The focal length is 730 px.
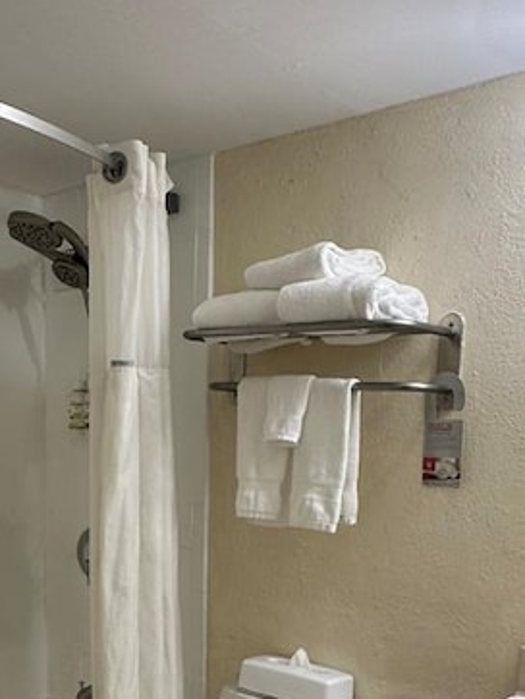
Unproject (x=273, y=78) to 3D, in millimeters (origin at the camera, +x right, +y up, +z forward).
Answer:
(22, 546, 1715)

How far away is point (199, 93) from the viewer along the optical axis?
5.88 feet

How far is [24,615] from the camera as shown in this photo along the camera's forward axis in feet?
7.82

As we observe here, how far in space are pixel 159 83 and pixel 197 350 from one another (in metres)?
0.67

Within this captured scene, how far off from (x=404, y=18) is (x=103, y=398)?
3.27ft

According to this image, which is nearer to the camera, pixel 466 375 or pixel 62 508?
pixel 466 375

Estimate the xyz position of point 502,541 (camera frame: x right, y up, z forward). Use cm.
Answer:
(52, -42, 154)

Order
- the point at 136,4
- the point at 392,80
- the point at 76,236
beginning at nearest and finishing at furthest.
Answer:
the point at 136,4 < the point at 392,80 < the point at 76,236

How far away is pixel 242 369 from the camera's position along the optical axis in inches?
79.3

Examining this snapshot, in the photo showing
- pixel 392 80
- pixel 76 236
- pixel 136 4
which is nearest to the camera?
pixel 136 4

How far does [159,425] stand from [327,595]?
0.60 m

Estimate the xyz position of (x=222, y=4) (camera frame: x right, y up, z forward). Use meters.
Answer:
(-0.07, 0.58, 1.45)

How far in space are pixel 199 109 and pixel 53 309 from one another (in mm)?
977

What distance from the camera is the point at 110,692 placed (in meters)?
1.65

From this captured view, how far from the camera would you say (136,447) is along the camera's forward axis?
1737 mm

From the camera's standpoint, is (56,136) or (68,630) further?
(68,630)

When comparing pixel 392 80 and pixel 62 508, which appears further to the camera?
pixel 62 508

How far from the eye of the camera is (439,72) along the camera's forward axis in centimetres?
168

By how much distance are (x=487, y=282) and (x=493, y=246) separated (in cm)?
8

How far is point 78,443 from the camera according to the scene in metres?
2.44

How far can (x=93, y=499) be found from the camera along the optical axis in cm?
176

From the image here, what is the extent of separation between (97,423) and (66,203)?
1021 millimetres

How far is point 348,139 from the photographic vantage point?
1.91 metres
